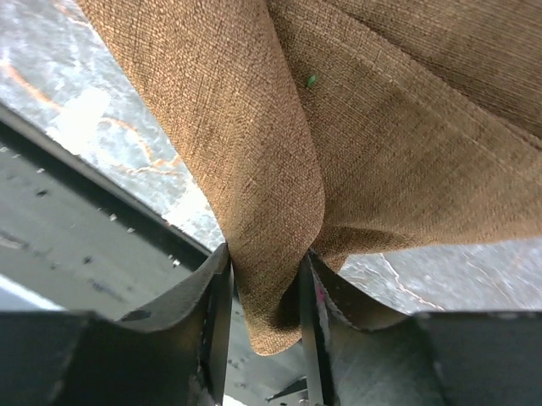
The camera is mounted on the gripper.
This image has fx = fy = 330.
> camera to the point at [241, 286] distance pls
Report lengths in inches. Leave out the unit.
5.3
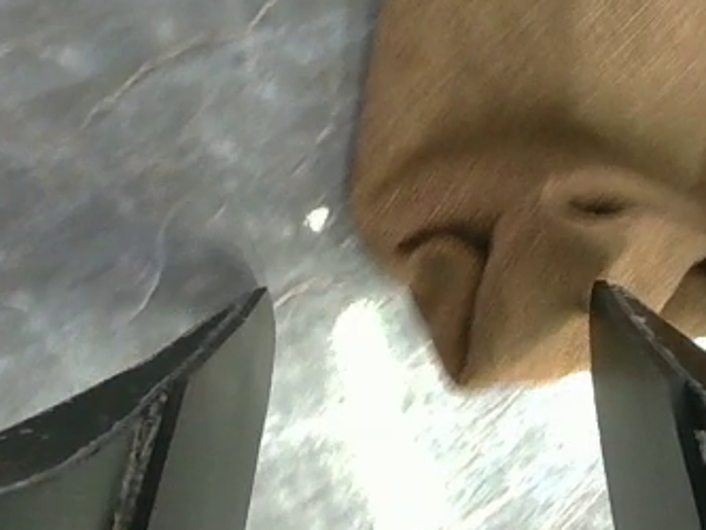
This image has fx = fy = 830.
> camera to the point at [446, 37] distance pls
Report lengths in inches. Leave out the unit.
5.6
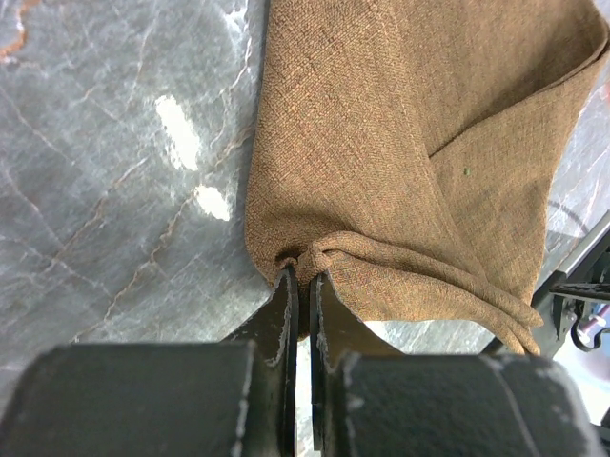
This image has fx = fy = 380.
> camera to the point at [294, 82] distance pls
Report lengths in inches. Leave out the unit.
5.3
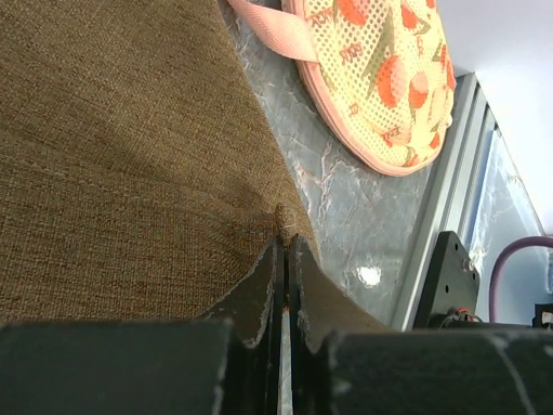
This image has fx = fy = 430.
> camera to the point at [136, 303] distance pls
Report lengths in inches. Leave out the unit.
5.3
